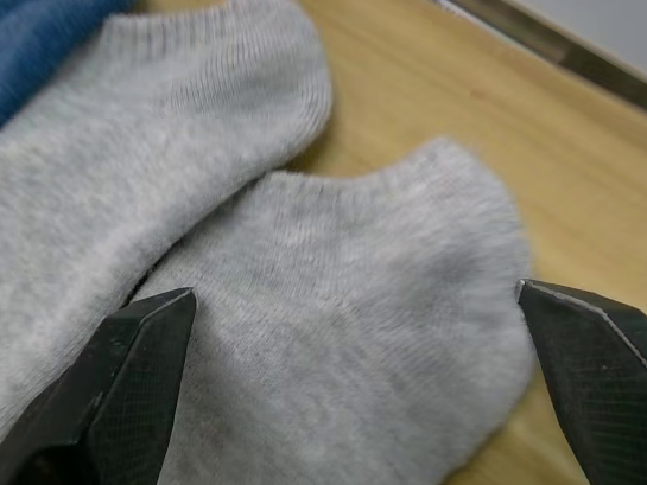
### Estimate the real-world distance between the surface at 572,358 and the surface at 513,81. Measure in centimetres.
10.3 centimetres

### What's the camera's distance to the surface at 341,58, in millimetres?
152 millimetres

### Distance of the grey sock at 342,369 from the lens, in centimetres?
10.1 centimetres

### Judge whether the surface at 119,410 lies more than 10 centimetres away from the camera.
no

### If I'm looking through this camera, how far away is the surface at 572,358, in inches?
3.3 inches

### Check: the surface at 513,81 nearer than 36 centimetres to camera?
yes

